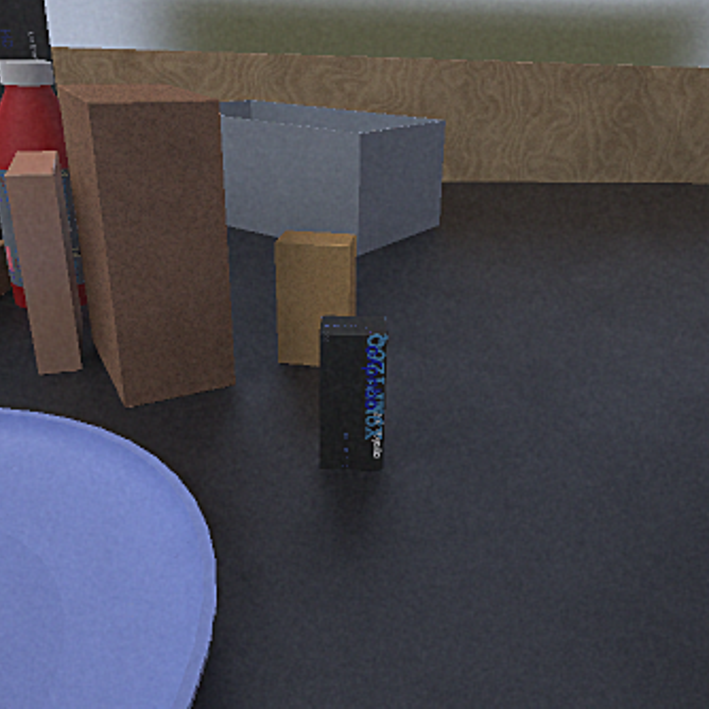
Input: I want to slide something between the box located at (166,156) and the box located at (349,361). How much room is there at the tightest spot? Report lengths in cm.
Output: 8
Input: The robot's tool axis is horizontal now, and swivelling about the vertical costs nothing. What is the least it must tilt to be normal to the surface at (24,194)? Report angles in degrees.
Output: 0
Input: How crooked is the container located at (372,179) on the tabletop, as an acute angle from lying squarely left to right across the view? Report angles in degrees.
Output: 36
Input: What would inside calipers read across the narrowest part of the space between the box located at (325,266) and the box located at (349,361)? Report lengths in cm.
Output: 8
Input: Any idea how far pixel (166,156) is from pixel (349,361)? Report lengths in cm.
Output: 13
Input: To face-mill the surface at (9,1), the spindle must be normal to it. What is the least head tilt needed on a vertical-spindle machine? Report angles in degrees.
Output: 90
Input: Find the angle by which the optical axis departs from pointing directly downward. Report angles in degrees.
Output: 65
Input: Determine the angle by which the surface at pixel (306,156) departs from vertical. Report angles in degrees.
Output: 0
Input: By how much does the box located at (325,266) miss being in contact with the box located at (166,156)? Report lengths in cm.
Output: 3
